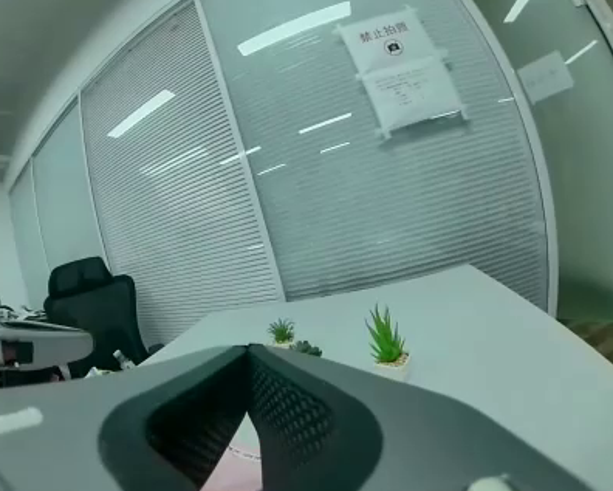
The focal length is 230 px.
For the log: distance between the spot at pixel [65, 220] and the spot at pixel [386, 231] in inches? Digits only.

83.4

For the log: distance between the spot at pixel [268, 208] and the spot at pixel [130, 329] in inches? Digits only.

38.3

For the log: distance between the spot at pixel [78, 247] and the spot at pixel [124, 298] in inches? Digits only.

29.7

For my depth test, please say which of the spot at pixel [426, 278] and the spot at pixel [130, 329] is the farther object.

spot at pixel [130, 329]

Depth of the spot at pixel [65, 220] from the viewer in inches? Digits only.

46.6

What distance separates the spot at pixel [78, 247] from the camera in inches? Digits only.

46.7

